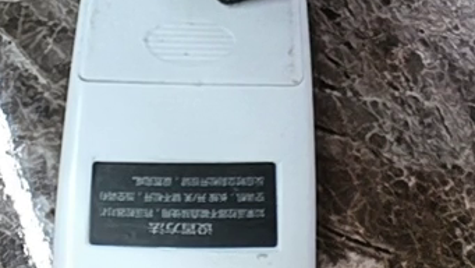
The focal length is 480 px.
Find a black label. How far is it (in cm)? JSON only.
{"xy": [197, 205], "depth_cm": 9.0}
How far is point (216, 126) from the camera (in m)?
0.096
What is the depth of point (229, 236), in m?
0.088
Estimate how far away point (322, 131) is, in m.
0.112
